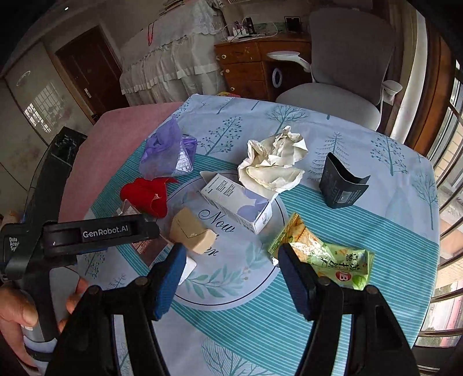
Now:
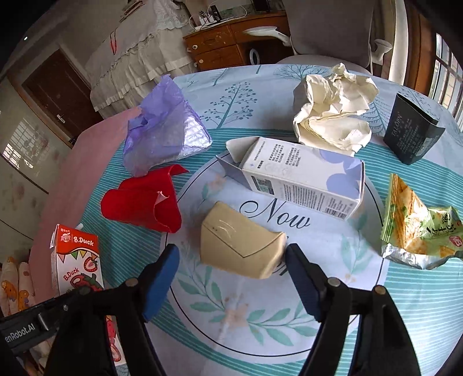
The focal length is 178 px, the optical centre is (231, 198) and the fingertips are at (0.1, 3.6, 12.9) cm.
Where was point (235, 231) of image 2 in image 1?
[187, 223]
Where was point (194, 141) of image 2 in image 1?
[181, 168]
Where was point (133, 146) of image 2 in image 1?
[147, 159]
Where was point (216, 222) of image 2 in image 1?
[180, 217]
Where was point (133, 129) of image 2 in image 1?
[149, 148]
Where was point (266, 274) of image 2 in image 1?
[197, 250]
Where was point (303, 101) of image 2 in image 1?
[248, 154]
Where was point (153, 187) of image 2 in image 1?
[154, 189]
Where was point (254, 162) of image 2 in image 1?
[207, 189]
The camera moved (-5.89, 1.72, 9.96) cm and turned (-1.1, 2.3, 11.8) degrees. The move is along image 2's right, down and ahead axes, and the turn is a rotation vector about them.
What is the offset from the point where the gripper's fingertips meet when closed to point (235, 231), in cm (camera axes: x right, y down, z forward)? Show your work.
Same point in image 1: (187, 223)
Lens distortion: small
With the camera's turn undone = (187, 223) rotated by (1.1, -2.3, -11.8) degrees = (185, 229)
Shift in x = 185 − 235 = -50 px
Pixels from centre = 185 − 231 = -46 px
Depth = (focal length × move right − pixels from centre × move ahead) / shift = (178 × (-5.89) − (-46) × 9.96) / (-50) = (-1048.42 − (-458.16)) / (-50) = -590.26 / (-50) = 11.8 cm
Right of the camera = (x − centre x) × depth / focal length = (235 − 231) × 11.8 / 178 = 0.3 cm
Down from the camera = (y − centre y) × depth / focal length = (231 − 198) × 11.8 / 178 = 2.2 cm
Offset = (right, down, depth) − fingertips = (0.3, 2.2, 11.8) − (0.1, 3.6, 12.9) = (0.2, -1.4, -1.1) cm
Is that point where the fingertips would close? maybe
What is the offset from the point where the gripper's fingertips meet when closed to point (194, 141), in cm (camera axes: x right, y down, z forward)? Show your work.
Same point in image 1: (181, 168)
Lens distortion: small
With the camera's turn undone = (181, 168) rotated by (1.1, -2.3, -11.8) degrees = (168, 176)
Shift in y = 176 − 141 = 35 px
Pixels from centre = 176 − 198 = -22 px
Depth = (focal length × move down − pixels from centre × move ahead) / shift = (178 × 1.72 − (-22) × 9.96) / 35 = (306.16 − (-219.12)) / 35 = 525.28 / 35 = 15.0 cm
Right of the camera ≈ -3.3 cm
Down from the camera ≈ -5.1 cm
Offset = (right, down, depth) − fingertips = (-3.3, -5.1, 15.0) − (0.1, 3.6, 12.9) = (-3.4, -8.7, 2.1) cm
Is that point where the fingertips would close? no
